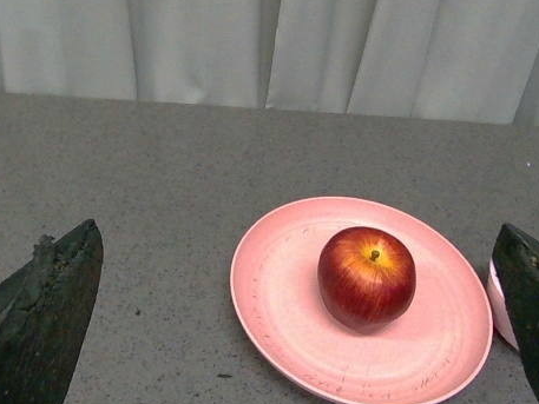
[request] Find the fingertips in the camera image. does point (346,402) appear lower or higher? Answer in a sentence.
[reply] In the camera image, point (346,402) appears lower than the fingertips.
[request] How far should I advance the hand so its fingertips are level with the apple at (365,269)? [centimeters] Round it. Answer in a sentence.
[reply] The along-axis distance from the fingertips to the apple at (365,269) works out to 19 cm.
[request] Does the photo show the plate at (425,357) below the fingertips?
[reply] Yes.
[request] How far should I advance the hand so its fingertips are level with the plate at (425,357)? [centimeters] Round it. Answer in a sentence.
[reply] The along-axis distance from the fingertips to the plate at (425,357) works out to 17 cm.
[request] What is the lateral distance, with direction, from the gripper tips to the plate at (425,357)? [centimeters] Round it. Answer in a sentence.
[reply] The lateral shift required before the jaws line up with the plate at (425,357) is 13 cm to the right.
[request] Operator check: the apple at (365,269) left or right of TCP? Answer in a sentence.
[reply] Relative to the end effector, the apple at (365,269) falls on the right.
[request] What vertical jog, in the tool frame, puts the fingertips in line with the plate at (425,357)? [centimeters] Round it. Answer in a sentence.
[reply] The gripper's vertical error to the plate at (425,357), expressed in its own frame, is 27 cm down.
